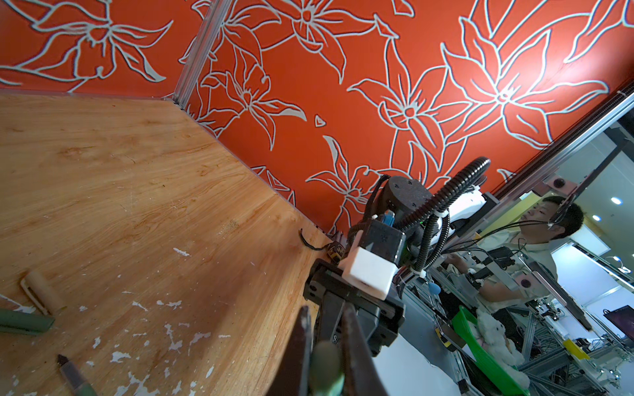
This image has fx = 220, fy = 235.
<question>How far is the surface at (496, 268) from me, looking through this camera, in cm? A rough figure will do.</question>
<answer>71cm</answer>
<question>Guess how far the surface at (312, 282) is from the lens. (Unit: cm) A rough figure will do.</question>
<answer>24cm</answer>
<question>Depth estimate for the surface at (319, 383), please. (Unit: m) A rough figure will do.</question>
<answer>0.06m</answer>
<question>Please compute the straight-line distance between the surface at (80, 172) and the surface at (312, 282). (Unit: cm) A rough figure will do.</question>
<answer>45cm</answer>
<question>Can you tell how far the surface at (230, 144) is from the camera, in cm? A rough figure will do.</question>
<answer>83cm</answer>
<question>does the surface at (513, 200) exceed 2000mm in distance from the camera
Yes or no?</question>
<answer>no</answer>
